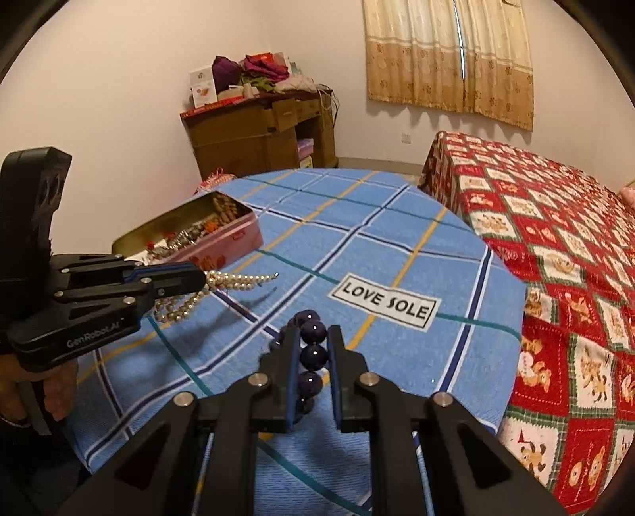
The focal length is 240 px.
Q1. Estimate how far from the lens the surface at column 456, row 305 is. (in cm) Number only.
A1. 17.8

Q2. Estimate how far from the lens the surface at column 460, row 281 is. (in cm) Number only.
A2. 19.4

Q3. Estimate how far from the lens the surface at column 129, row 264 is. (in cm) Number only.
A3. 14.5

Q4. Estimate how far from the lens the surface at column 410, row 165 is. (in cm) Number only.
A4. 197.1

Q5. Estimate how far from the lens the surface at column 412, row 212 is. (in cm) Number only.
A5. 31.2

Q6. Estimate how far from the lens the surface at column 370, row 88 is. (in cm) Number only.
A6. 157.1

